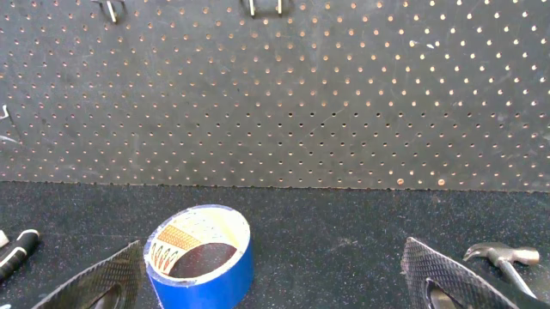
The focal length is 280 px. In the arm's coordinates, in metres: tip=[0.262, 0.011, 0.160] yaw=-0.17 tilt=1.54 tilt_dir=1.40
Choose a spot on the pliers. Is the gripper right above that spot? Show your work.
Pliers: pixel (15, 247)
Where the gripper would land: below the image
Offset right in the image ~ -0.283 m
Offset up in the image ~ 0.133 m
Image right, in the arm's axes = (cos(yaw), sin(yaw)) = (cos(-0.17), sin(-0.17)) = (0.986, -0.169)
Image up, in the arm's axes = (-sin(yaw), cos(yaw)) = (0.169, 0.986)
Move = offset right * image right + offset up * image up = -0.283 * (0.986, -0.169) + 0.133 * (0.169, 0.986) = (-0.257, 0.179) m
Goal = tip + move = (0.262, 0.011) + (-0.257, 0.179) = (0.005, 0.190) m
Length of the move = sqrt((-0.257)**2 + 0.179**2) = 0.313 m
Lined up (within 0.02 m)? 0.313 >= 0.02, so no
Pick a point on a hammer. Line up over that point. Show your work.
Hammer: pixel (507, 257)
Where the gripper would land: below the image
Offset right in the image ~ 0.211 m
Offset up in the image ~ 0.113 m
Image right, in the arm's axes = (cos(yaw), sin(yaw)) = (cos(-0.17), sin(-0.17)) = (0.986, -0.169)
Image up, in the arm's axes = (-sin(yaw), cos(yaw)) = (0.169, 0.986)
Move = offset right * image right + offset up * image up = 0.211 * (0.986, -0.169) + 0.113 * (0.169, 0.986) = (0.227, 0.076) m
Goal = tip + move = (0.262, 0.011) + (0.227, 0.076) = (0.489, 0.087) m
Length of the move = sqrt(0.227**2 + 0.076**2) = 0.239 m
Lined up before the move (within 0.02 m)? 0.239 >= 0.02, so no
